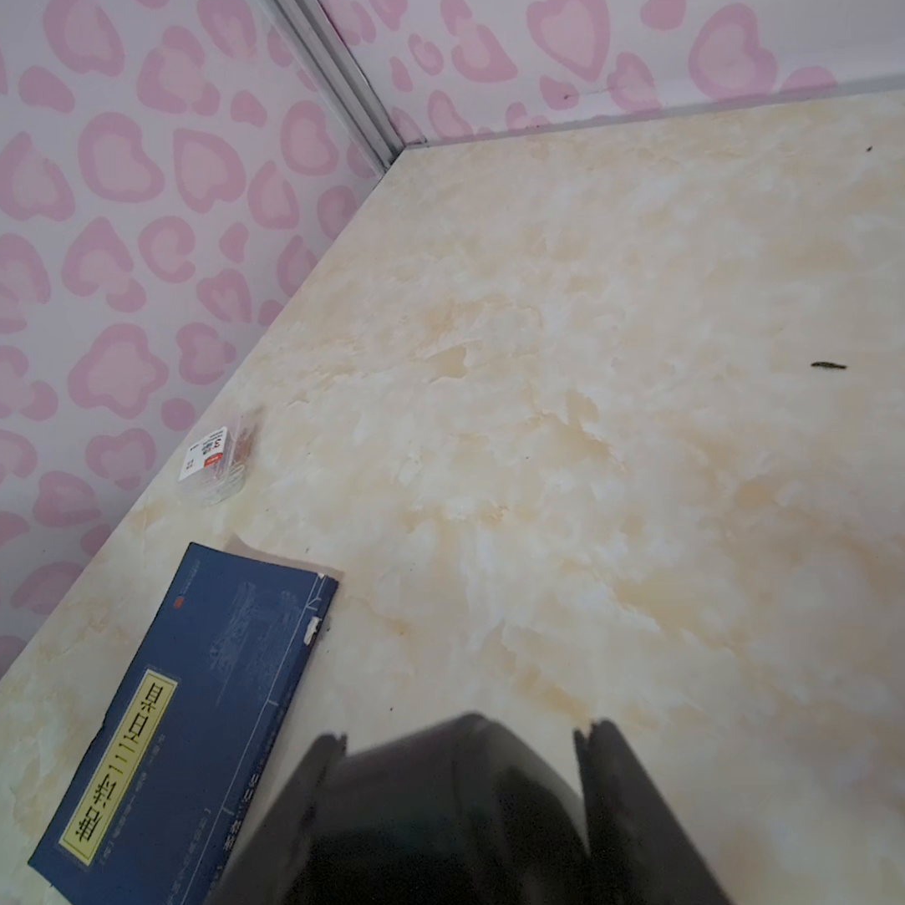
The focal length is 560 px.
the blue booklet located at column 190, row 719 offset left or right of the fingertips: 0.151 metres left
forward reach from the gripper tips to the blue booklet located at column 190, row 719: 0.160 metres
